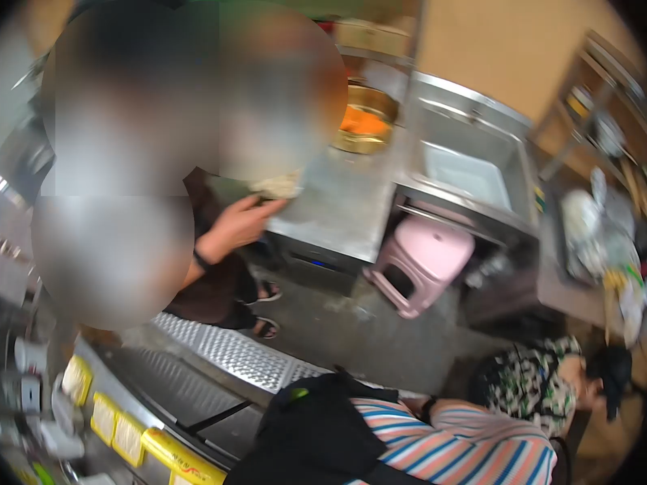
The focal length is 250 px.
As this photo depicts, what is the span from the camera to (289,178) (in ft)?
1.99

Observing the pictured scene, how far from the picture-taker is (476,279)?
1079mm

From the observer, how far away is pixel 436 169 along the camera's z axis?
2.863 ft

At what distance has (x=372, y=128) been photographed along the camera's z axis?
0.78 metres

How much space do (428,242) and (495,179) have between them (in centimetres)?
40.3

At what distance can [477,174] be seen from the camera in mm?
836

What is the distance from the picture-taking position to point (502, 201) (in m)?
0.79

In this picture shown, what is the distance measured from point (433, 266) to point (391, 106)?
0.62m

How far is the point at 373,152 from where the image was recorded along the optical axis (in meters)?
0.79

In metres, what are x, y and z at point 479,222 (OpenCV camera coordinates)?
(0.579, -0.072, 0.792)

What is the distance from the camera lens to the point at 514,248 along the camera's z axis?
30.15 inches

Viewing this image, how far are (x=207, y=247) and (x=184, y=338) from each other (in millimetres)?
1213

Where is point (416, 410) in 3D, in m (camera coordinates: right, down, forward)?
(0.216, 0.382, 0.441)

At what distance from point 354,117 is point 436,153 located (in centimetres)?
37.8

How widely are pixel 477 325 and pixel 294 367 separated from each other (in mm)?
1004

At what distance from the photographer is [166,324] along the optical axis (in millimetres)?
1301

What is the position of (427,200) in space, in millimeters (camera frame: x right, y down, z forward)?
(353, -143, 787)
